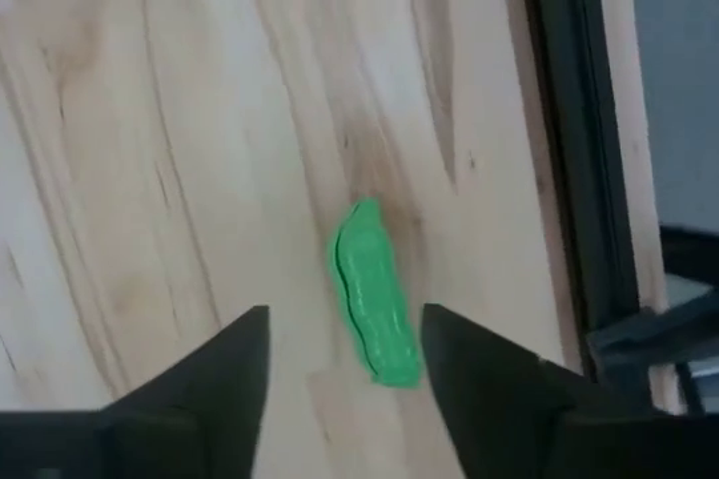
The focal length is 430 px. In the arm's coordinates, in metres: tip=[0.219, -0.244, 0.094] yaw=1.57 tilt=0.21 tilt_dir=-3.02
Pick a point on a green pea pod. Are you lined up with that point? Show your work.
Green pea pod: pixel (373, 305)
Where the gripper would land: (329, 250)
Gap right in the picture ≈ 0.020 m
Gap up in the picture ≈ -0.024 m
Picture right, in the arm's axes = (cos(yaw), sin(yaw)) = (cos(1.57), sin(1.57)) = (0.001, 1.000)
Picture up, in the arm's axes = (-sin(yaw), cos(yaw)) = (-1.000, 0.001)
Move = gap right × picture right + gap up × picture up = 0.020 × (0.001, 1.000) + (-0.024) × (-1.000, 0.001) = (0.024, 0.020) m
Target = tip + move = (0.219, -0.244) + (0.024, 0.020) = (0.243, -0.224) m
Length of the move = √(0.024² + 0.020²) = 0.031 m
Lined up (within 0.02 m)? 0.031 ≥ 0.02, so no
